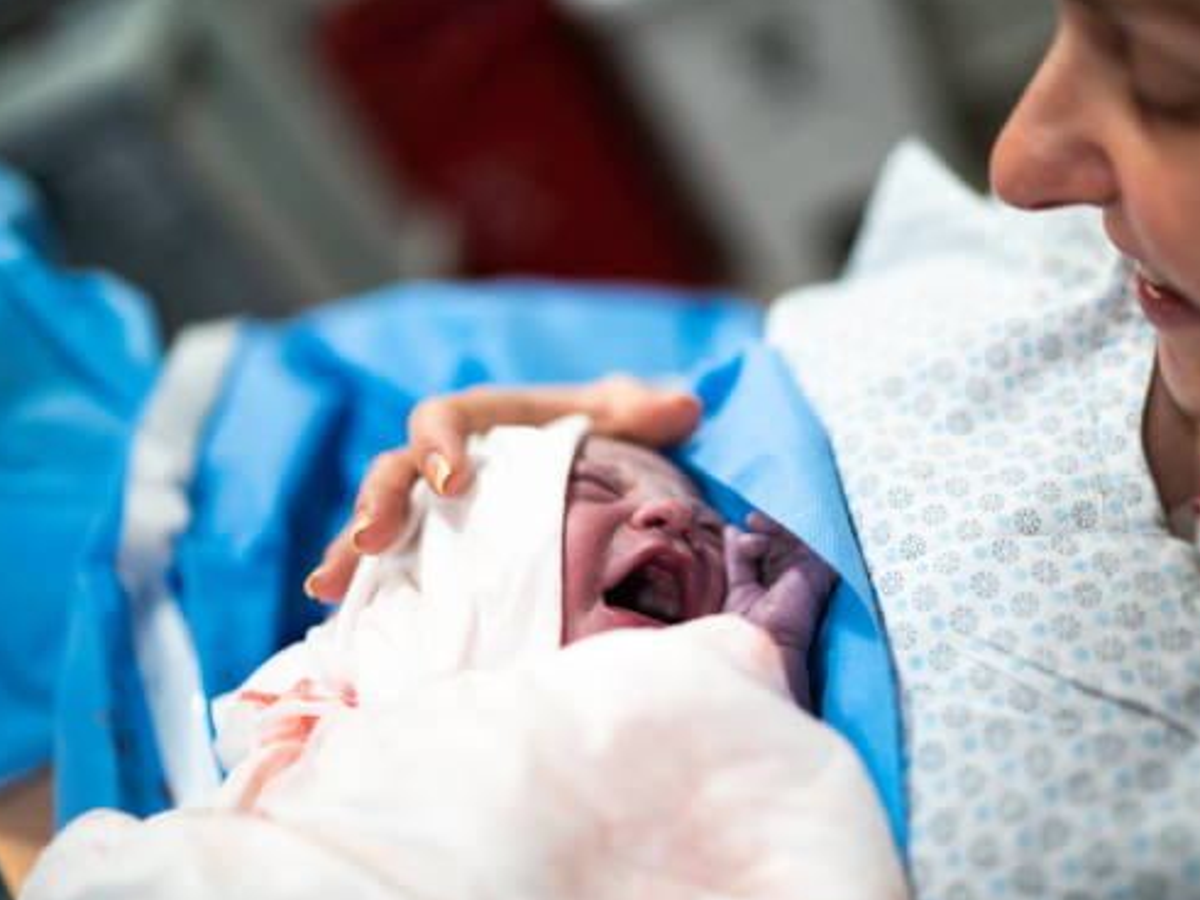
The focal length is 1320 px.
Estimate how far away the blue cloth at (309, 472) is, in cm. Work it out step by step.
Edges: (59, 670), (894, 686)
Real size ≈ 26.9 cm
Size in pixels = √((894 − 59)² + (686 − 670)²) = 835 px
Depth = focal length × real size ÷ size in pixels = 1320 × 26.9 ÷ 835 = 42.5 cm
